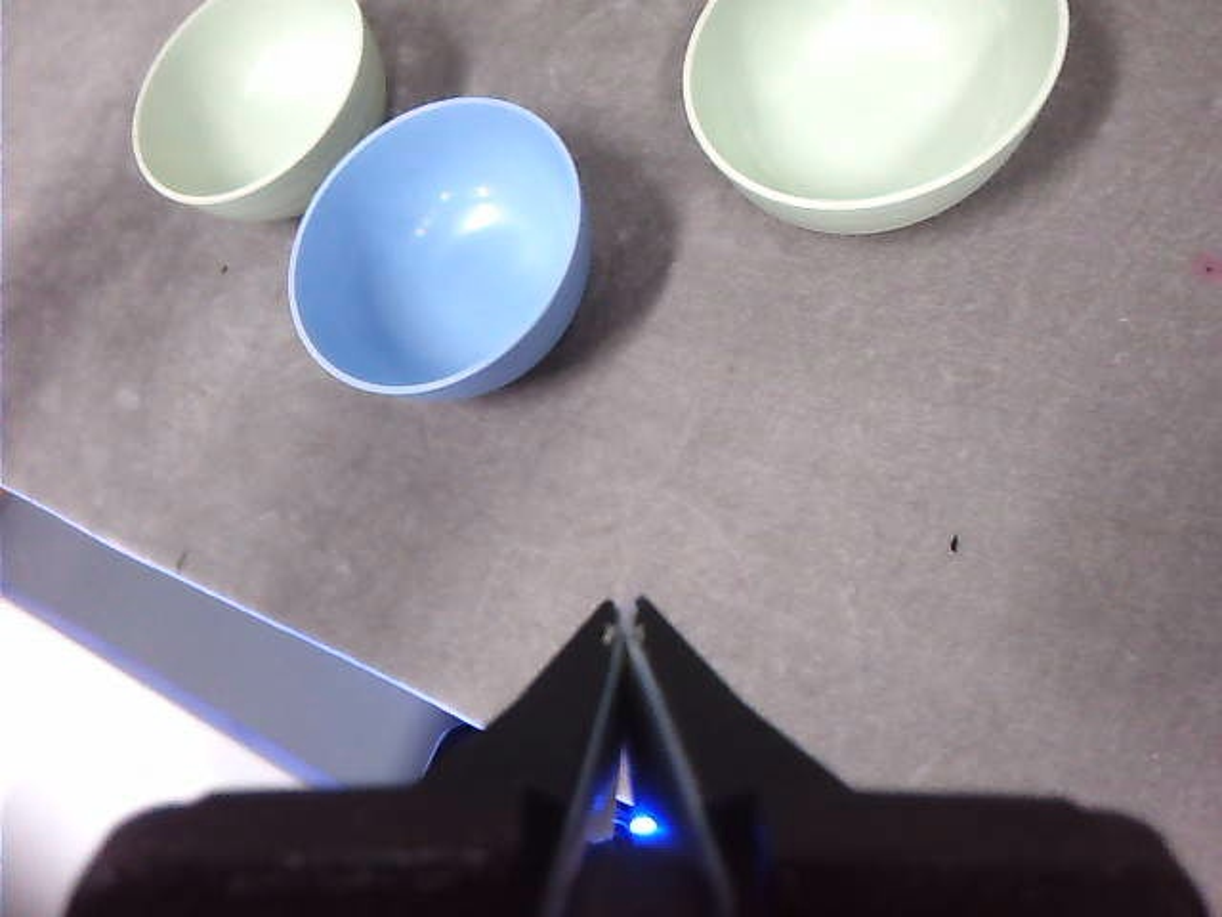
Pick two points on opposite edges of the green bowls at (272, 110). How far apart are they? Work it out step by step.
Physical span ≈ 13.2 cm
Edge pixels: (134, 110), (384, 110)
Span in pixels = 384 - 134 = 250 px
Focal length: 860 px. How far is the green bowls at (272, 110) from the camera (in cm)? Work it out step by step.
Distance = focal length × physical span / span in pixels = 860 × 13.2 / 250 = 45.4 cm
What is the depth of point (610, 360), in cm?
37.7
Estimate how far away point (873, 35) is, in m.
0.376
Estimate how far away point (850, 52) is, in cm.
37.8
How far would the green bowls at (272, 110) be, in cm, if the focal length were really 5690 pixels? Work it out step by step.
Distance = focal length × physical span / span in pixels = 5690 × 13.2 / 250 = 300.4 cm
